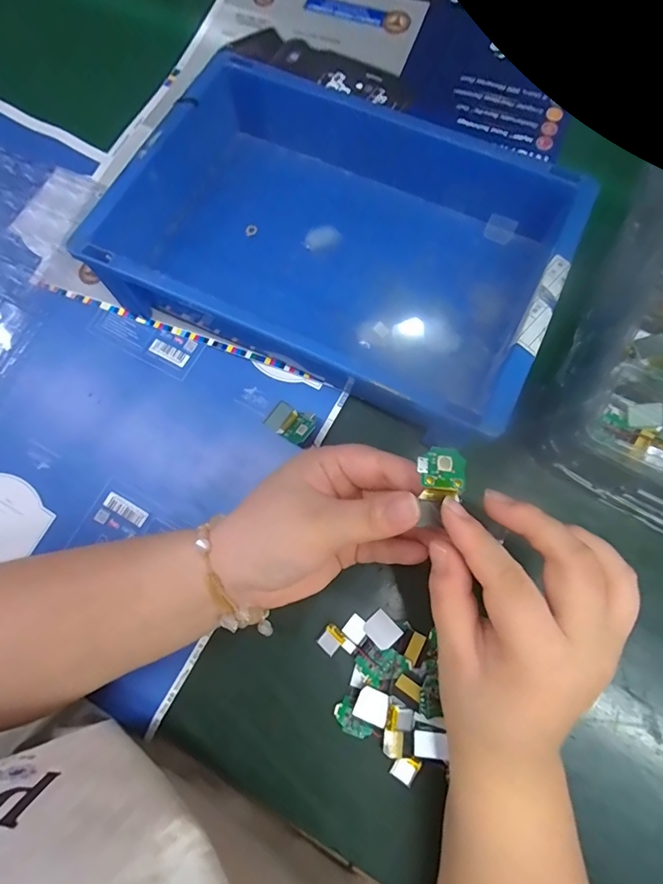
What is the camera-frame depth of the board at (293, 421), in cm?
32.3
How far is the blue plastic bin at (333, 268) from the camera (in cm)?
34.0
